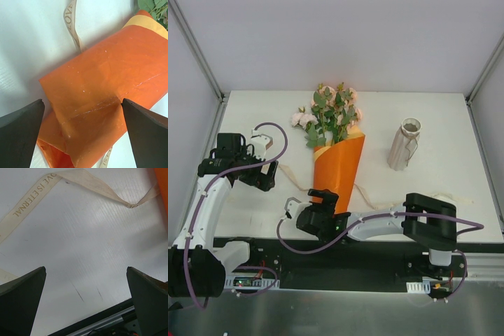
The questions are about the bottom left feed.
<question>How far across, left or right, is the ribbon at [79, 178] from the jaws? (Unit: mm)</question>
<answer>13 mm left</answer>
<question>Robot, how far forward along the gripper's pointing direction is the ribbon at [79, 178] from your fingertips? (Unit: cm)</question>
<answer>17.0 cm</answer>
